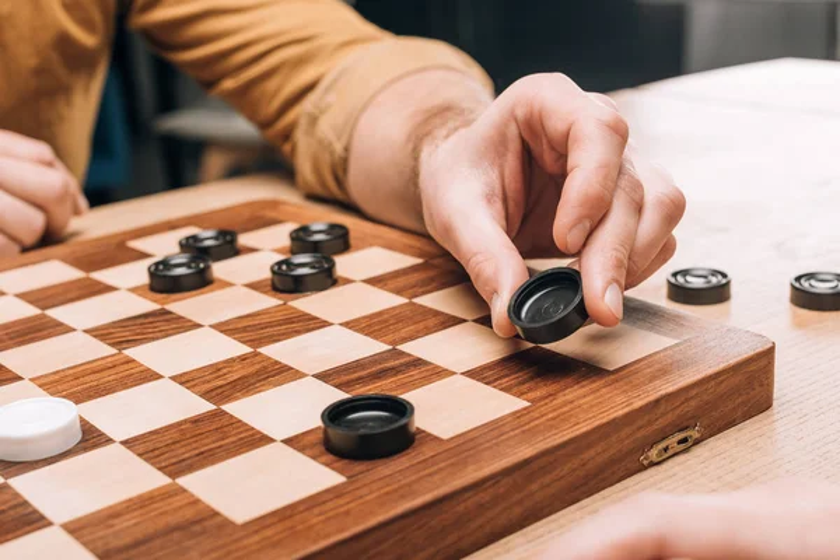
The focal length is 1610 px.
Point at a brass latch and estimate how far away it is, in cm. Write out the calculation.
Pixel: (671, 445)
Opposite edges: (641, 462), (702, 429)
Size in the image = √((702 − 641)² + (462 − 429)²) = 69 px
Real size ≈ 2.4 cm
Distance from the camera = focal length × real size ÷ size in the image = 1610 × 2.4 ÷ 69 = 56.0 cm
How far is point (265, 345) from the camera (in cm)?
62.4
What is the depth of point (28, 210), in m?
0.798
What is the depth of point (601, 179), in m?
0.612
